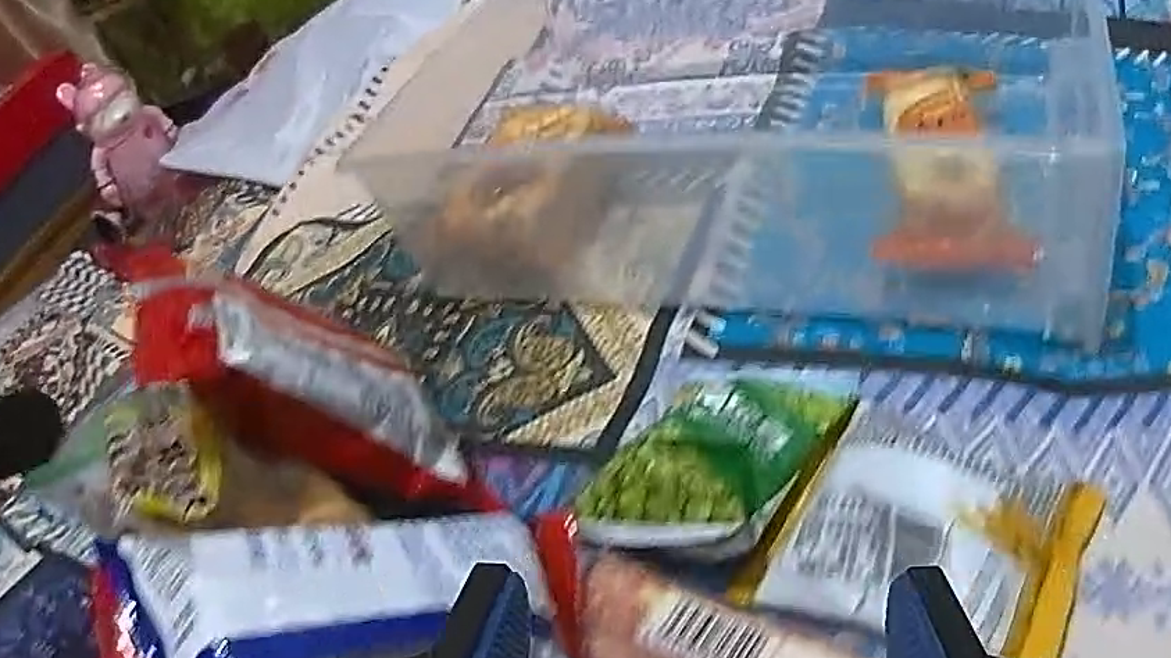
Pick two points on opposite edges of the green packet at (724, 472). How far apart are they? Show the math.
Physical size ≈ 3.7 cm
Endpoints: (656, 423), (774, 509)
Size in pixels = sqrt((774 - 656)^2 + (509 - 423)^2) = 146 px
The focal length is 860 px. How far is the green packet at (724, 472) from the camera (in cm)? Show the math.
Distance = focal length * physical size / size in pixels = 860 * 3.7 / 146 = 21.8 cm
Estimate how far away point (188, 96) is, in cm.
144.1
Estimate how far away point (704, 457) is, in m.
0.216
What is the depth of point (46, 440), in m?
0.155
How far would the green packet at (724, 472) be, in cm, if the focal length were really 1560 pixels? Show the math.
Distance = focal length * physical size / size in pixels = 1560 * 3.7 / 146 = 39.5 cm
